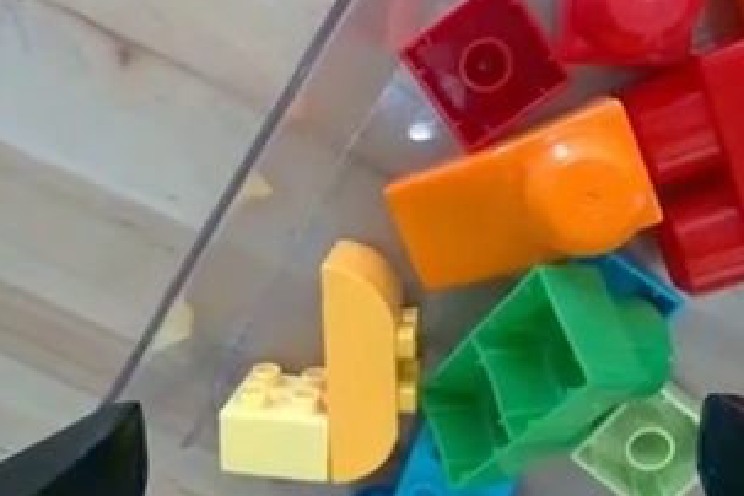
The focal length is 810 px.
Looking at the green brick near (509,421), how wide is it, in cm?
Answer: Maybe 3.8cm.
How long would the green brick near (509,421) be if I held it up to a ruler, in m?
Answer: Roughly 0.066m.
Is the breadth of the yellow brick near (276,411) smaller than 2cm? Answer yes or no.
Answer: No
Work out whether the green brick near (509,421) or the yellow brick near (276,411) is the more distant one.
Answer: The more distant is the yellow brick.
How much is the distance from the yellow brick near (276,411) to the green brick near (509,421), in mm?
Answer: The distance is about 71mm.
